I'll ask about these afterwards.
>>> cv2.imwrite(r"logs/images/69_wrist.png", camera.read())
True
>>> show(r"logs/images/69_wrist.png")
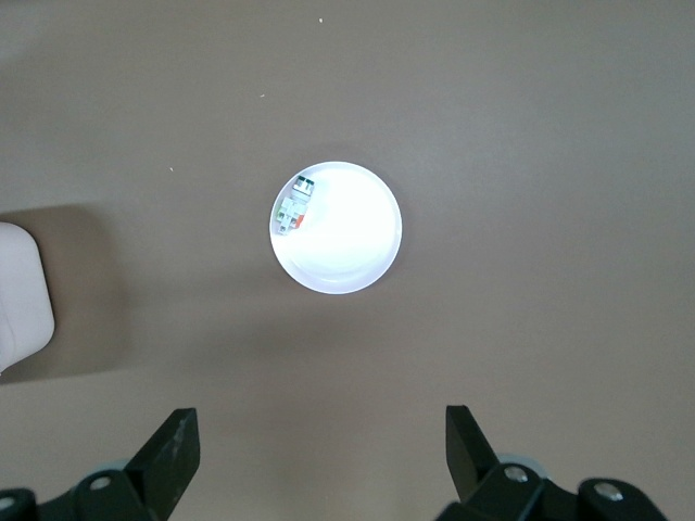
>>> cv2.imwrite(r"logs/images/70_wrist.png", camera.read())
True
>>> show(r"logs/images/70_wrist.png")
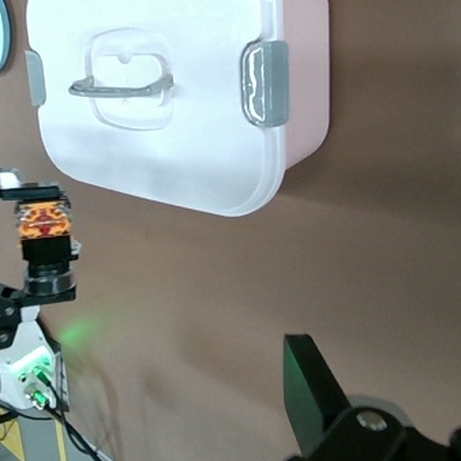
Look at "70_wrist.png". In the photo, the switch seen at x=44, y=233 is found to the left of the gripper.
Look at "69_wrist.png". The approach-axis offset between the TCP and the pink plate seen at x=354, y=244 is 17.4 in.
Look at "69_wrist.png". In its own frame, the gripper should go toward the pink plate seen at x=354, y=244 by 0.8 in to the right and 1.3 in up.
